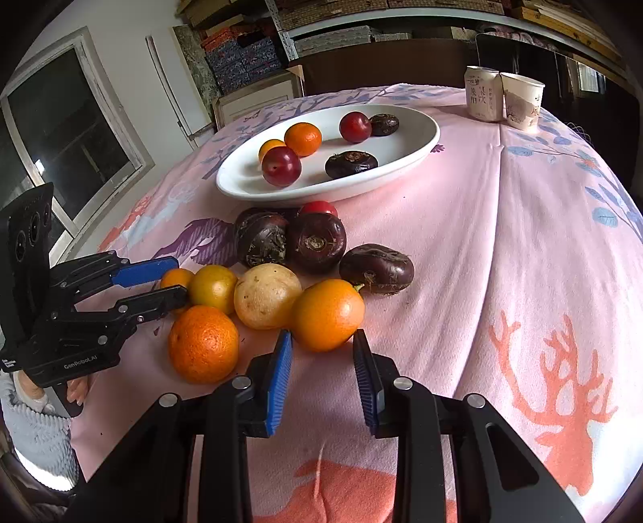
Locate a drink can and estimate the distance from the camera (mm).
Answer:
(483, 98), 239 mm

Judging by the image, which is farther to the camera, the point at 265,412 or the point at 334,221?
the point at 334,221

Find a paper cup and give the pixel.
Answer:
[521, 100]

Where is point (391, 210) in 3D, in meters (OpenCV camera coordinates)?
(0.055, -0.051, 0.189)

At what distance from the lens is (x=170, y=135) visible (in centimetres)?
108.1

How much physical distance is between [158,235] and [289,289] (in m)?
0.271

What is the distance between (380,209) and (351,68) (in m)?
1.152

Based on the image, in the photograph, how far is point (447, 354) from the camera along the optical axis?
0.357ft

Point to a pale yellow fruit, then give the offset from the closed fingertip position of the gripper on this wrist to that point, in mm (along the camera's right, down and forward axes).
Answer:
(267,295), offset (-32, -25, 4)

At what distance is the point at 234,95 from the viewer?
1.128 metres

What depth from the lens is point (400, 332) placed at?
0.125 metres

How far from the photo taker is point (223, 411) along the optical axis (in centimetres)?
6.3

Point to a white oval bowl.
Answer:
(418, 145)

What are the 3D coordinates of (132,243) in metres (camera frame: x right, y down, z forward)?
(-0.301, -0.048, 0.304)

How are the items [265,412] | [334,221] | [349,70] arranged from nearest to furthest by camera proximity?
[265,412] < [334,221] < [349,70]

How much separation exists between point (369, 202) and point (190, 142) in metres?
1.531

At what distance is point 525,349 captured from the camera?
94 millimetres

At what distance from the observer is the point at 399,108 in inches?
10.47

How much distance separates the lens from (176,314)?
7.19 inches

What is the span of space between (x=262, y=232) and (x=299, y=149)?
154mm

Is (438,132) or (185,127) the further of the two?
(185,127)
